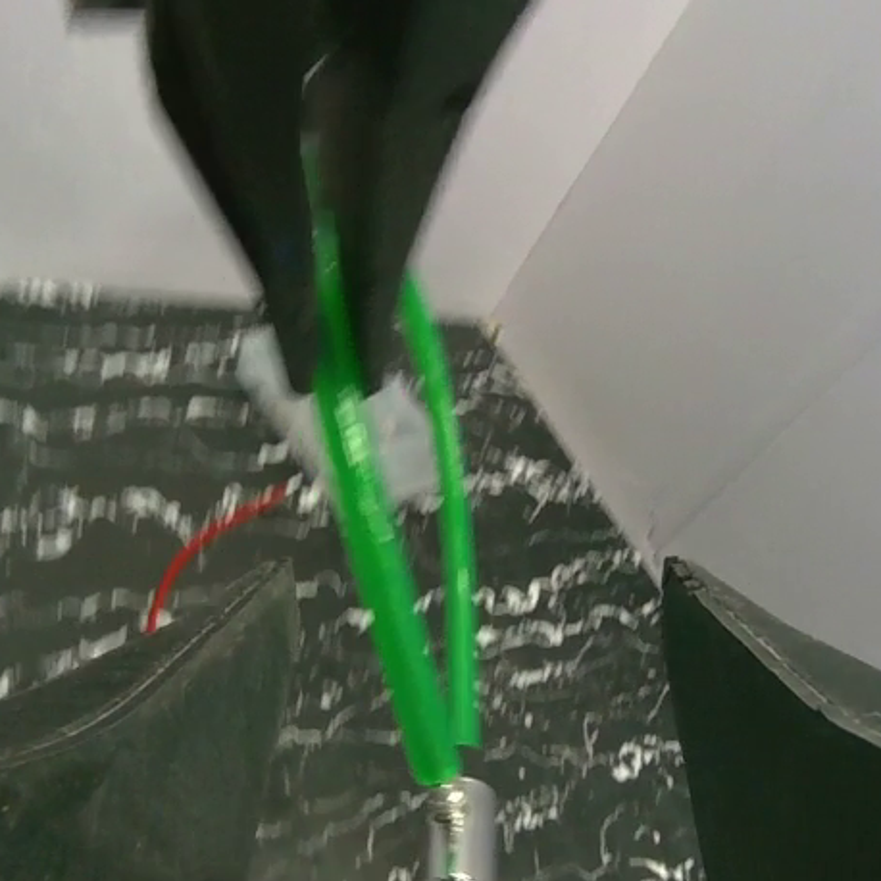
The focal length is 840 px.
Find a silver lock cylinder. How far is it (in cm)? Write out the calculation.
Location: (460, 870)
Edges: (429, 850), (495, 850)
Size in pixels = 495 - 429 = 66 px
Physical size: about 1.8 cm
Distance from the camera = focal length * physical size / size in pixels = 840 * 1.8 / 66 = 22.9 cm
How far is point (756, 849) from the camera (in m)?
0.095
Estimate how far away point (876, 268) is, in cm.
73.0
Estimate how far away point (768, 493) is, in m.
0.818
